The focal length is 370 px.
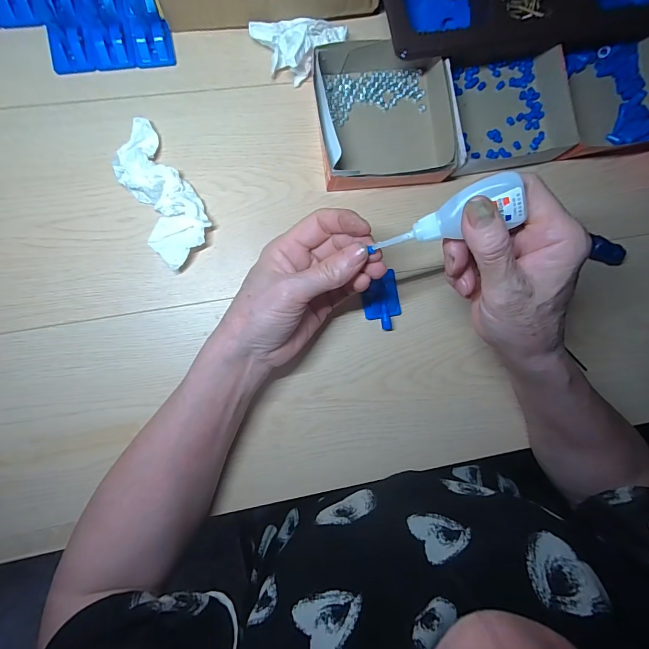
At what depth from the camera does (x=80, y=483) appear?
33.3 cm

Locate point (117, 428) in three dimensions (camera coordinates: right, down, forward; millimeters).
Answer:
(-186, 94, 337)

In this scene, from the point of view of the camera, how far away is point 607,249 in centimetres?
37.1

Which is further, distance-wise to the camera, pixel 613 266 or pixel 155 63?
pixel 613 266

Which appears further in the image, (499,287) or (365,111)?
(365,111)

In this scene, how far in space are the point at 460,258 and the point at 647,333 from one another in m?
0.303

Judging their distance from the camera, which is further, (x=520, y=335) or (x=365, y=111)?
(x=365, y=111)

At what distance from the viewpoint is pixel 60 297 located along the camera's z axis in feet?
1.080

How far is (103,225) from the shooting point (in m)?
0.335

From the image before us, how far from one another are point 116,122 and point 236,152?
105mm

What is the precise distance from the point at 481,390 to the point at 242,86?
37.5 cm

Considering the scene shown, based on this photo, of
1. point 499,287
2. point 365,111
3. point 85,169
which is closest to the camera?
point 499,287

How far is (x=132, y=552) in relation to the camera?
0.861 ft

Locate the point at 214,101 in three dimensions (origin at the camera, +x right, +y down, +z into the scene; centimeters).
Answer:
(-10.4, -21.0, 35.2)

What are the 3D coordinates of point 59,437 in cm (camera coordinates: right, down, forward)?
(-23.2, 9.9, 32.7)

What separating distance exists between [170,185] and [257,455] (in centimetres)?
25.4

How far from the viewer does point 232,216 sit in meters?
0.349

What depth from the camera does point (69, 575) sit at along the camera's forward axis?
0.267 metres

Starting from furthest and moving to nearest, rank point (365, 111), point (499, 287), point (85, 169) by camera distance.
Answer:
point (365, 111) → point (85, 169) → point (499, 287)

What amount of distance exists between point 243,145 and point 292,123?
5.1 centimetres

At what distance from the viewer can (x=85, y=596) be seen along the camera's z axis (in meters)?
0.255

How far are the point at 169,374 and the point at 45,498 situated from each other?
0.149 metres

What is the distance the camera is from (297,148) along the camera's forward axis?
35.6 centimetres
